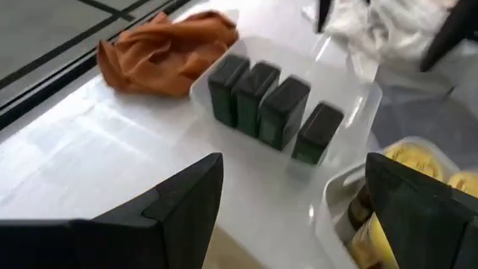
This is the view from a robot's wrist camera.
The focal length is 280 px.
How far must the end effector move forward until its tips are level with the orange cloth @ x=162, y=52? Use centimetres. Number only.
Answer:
29.6
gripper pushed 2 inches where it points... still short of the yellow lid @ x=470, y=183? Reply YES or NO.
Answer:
YES
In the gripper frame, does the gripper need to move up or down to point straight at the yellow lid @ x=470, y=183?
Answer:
down
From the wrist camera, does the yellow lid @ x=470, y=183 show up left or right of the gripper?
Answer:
right
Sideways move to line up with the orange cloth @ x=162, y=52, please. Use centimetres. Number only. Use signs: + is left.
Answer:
16.6
